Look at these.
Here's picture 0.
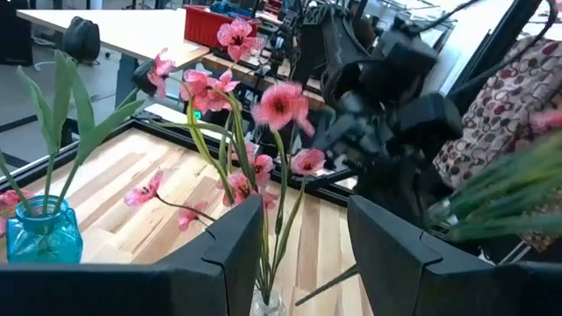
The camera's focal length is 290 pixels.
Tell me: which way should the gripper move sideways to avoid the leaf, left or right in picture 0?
Right.
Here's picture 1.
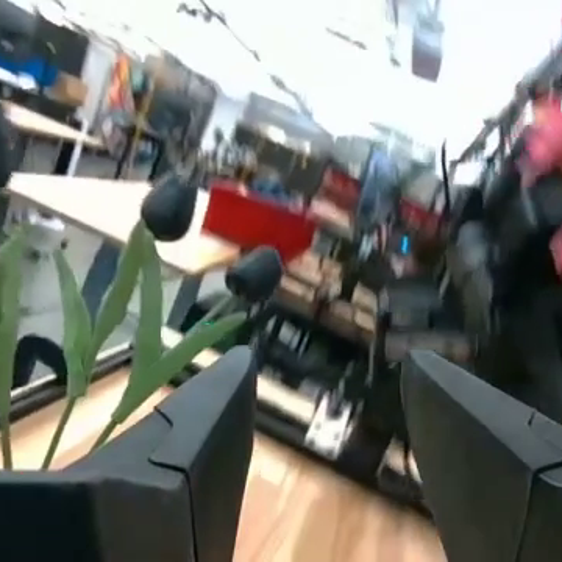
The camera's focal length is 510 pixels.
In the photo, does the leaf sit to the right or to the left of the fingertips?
Left.
